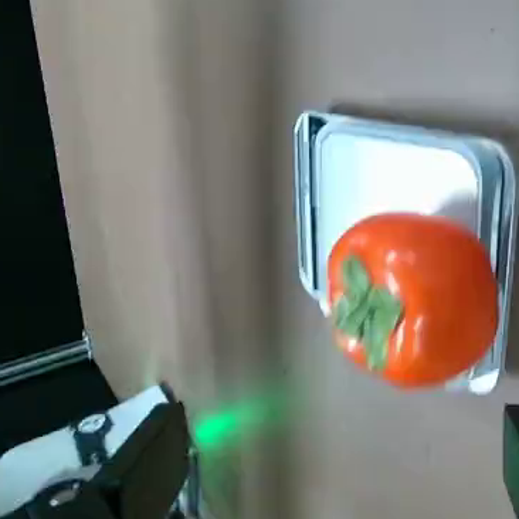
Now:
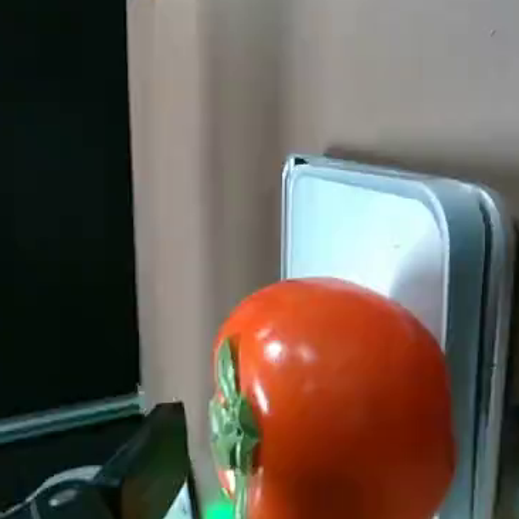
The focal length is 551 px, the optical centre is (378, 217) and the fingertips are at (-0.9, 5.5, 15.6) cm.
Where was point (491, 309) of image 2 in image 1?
[505, 224]
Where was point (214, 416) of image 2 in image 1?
[336, 309]
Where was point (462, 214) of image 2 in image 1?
[488, 162]
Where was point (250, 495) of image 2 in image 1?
[389, 344]
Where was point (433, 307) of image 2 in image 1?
[470, 224]
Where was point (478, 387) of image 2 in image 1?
[498, 274]
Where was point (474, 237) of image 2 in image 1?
[495, 176]
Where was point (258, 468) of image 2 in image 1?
[400, 325]
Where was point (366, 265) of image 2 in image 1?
[411, 198]
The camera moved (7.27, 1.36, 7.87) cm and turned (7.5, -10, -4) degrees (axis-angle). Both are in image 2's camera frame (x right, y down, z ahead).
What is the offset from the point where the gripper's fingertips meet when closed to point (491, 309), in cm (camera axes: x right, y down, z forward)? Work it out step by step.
In image 1: (505, 224)
Lens distortion: small
With the camera's turn undone = (505, 224) rotated by (-7.5, 10, 4) degrees = (610, 312)
Disparity in x = 610 - 491 = 119 px
Pixels from centre = 610 - 378 = 232 px
Depth = (focal length * move right - pixels from centre * move ahead) / disparity = (551 * 7.27 - 232 * 7.87) / 119 = (4005.77 - 1825.84) / 119 = 2179.93 / 119 = 18.3 cm
Right of the camera = (x - centre x) * depth / focal length = (491 - 378) * 18.3 / 551 = 3.8 cm
Down from the camera = (y - centre y) * depth / focal length = (309 - 217) * 18.3 / 551 = 3.1 cm
Offset = (right, down, depth) - fingertips = (3.8, 3.1, 18.3) - (-0.9, 5.5, 15.6) = (4.7, -2.4, 2.7) cm
Between the fingers? no
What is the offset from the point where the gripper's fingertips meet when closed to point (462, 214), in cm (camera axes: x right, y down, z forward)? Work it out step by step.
In image 1: (488, 162)
Lens distortion: small
With the camera's turn undone = (488, 162) rotated by (-7.5, 10, 4) degrees = (593, 245)
Disparity in x = 593 - 462 = 131 px
Pixels from centre = 593 - 378 = 215 px
Depth = (focal length * move right - pixels from centre * move ahead) / disparity = (551 * 7.27 - 215 * 7.87) / 131 = (4005.77 - 1692.05) / 131 = 2313.72 / 131 = 17.7 cm
Right of the camera = (x - centre x) * depth / focal length = (462 - 378) * 17.7 / 551 = 2.7 cm
Down from the camera = (y - centre y) * depth / focal length = (214 - 217) * 17.7 / 551 = -0.1 cm
Offset = (right, down, depth) - fingertips = (2.7, -0.1, 17.7) - (-0.9, 5.5, 15.6) = (3.6, -5.6, 2.1) cm
Between the fingers? no
